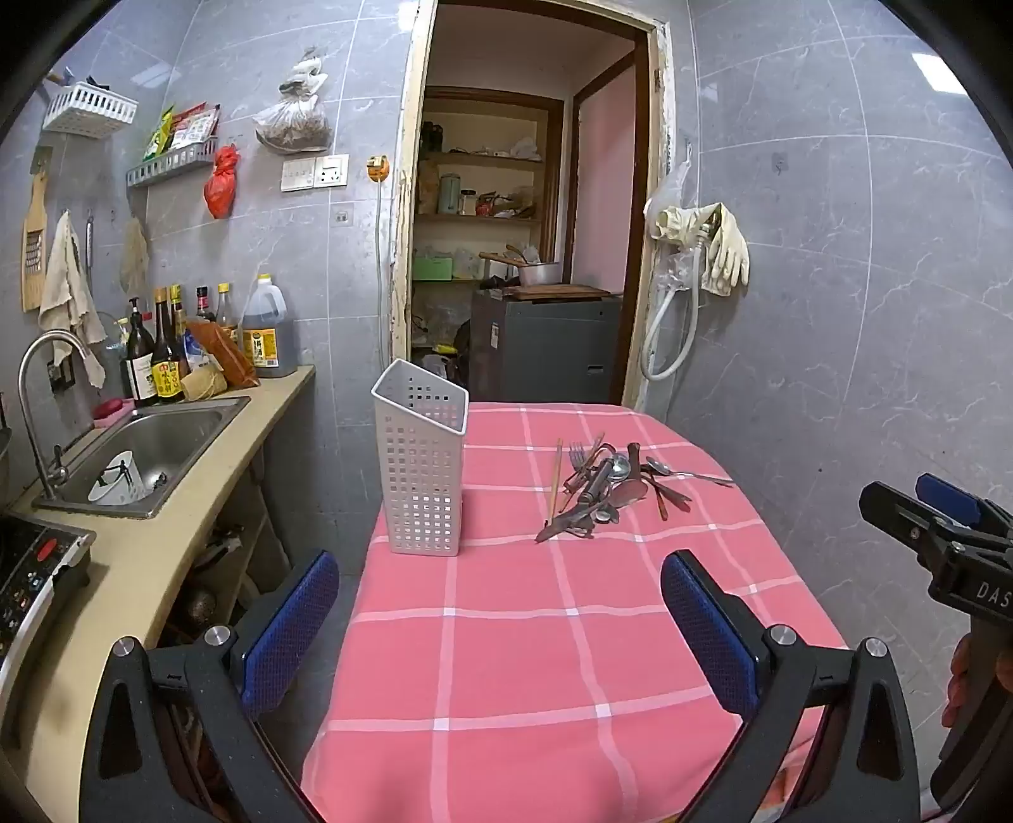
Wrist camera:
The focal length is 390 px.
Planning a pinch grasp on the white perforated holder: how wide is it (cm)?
7.3 cm.
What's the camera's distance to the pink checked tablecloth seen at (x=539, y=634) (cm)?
28.4 cm.
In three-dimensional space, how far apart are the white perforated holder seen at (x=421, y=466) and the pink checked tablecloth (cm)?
17.0 cm.
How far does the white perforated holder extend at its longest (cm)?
19.3 cm.
